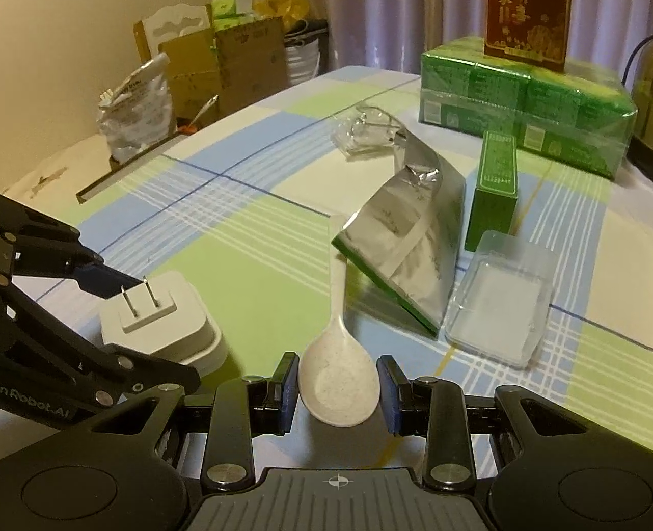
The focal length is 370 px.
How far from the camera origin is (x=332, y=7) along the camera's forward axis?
1.35 metres

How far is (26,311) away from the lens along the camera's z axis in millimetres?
109

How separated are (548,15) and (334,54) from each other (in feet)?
4.42

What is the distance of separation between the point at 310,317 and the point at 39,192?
4.452 feet

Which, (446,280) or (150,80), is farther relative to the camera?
(150,80)

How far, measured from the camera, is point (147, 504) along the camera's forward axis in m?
0.04

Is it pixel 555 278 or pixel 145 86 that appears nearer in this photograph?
pixel 555 278

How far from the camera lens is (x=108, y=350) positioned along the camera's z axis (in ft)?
0.44

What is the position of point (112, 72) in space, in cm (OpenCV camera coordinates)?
(-94.4, -84.5, 132.1)

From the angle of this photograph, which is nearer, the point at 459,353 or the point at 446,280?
the point at 459,353

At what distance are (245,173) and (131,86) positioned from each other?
33.60 inches

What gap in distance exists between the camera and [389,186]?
0.771ft

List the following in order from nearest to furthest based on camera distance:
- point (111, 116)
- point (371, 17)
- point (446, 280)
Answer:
point (446, 280) → point (111, 116) → point (371, 17)

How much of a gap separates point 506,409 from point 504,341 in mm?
154

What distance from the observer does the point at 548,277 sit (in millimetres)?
247

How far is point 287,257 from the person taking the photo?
0.928 ft

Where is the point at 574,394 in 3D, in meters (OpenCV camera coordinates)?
(0.143, 0.074, 0.177)

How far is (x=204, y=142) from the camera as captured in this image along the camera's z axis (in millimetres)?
460

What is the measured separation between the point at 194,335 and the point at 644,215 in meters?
0.43

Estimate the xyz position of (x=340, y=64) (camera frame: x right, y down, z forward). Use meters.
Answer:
(0.057, -0.886, 1.515)

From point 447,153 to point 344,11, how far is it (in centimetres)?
134.3

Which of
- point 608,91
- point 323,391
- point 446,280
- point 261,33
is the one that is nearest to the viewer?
point 323,391

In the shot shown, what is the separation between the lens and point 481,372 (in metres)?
0.20
